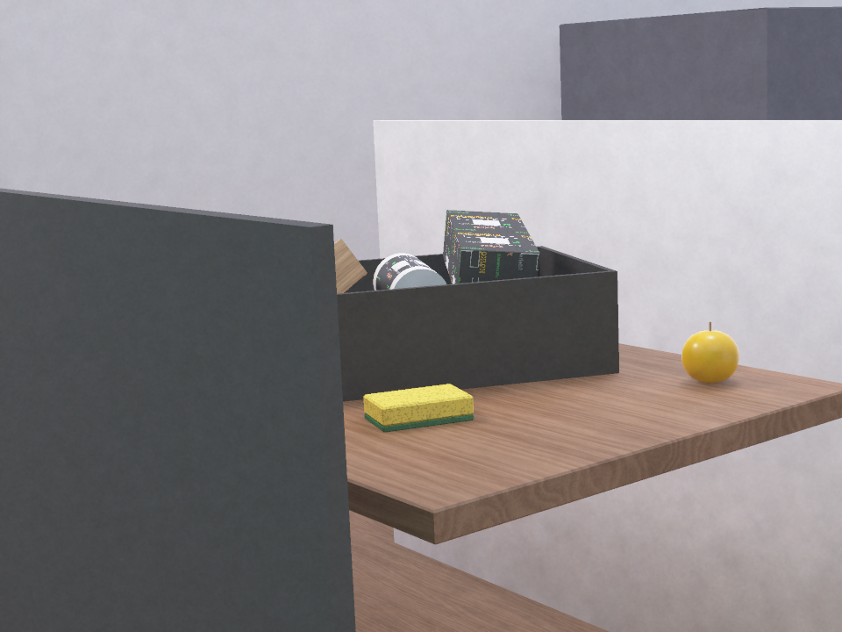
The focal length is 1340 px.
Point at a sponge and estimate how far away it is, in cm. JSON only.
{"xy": [418, 407], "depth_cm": 135.6}
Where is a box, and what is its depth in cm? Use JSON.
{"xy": [488, 247], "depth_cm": 156.1}
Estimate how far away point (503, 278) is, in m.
1.56
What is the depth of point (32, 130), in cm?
480.6
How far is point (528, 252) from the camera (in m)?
1.55
